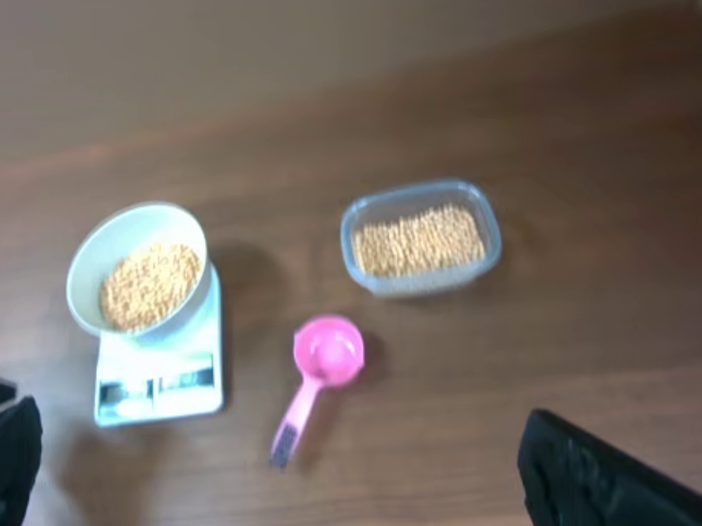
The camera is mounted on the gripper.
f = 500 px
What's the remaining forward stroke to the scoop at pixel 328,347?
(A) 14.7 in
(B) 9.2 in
(A)
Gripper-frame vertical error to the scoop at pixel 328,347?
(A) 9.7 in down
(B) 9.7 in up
(A)
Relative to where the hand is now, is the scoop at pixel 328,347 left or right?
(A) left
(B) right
(B)
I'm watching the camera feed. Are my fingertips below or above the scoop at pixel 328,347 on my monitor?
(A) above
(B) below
(B)
